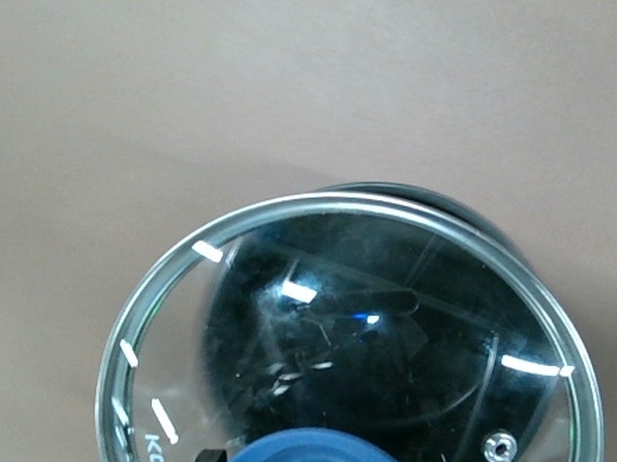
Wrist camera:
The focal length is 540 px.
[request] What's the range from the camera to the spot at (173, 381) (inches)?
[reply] about 8.5 in
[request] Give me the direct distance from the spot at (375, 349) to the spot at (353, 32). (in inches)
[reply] about 7.6 in
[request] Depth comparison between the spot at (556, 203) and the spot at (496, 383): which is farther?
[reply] the spot at (556, 203)
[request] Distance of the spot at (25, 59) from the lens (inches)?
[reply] about 13.8 in
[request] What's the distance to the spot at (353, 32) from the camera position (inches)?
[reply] about 12.4 in
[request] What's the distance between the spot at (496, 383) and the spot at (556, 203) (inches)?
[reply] about 6.3 in
